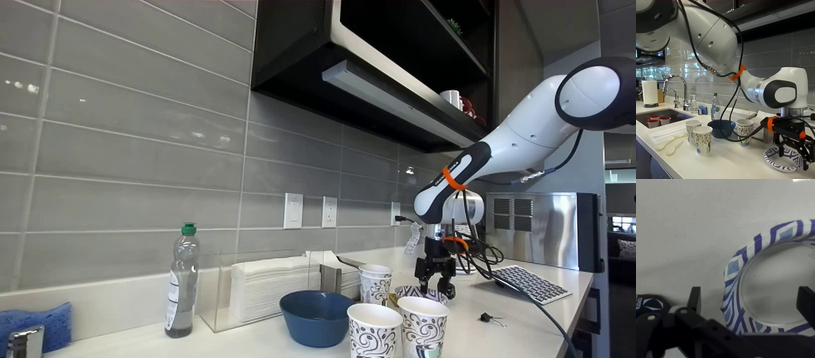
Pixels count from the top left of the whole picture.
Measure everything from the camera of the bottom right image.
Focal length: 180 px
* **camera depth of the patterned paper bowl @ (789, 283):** 203 mm.
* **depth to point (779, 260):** 191 mm.
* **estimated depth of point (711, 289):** 202 mm.
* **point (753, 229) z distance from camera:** 178 mm.
